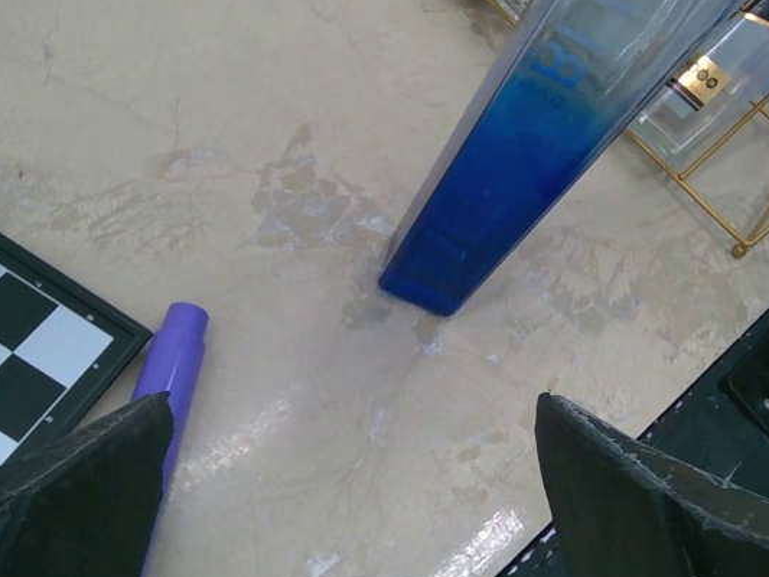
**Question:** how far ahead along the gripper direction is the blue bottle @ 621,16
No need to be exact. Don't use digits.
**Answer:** One hundred sixty-three millimetres

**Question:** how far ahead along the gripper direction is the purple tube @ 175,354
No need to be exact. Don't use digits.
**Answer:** One hundred twenty-nine millimetres

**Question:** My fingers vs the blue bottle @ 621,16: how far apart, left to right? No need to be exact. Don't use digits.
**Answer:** Right one hundred millimetres

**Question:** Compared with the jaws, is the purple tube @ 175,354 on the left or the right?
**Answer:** Left

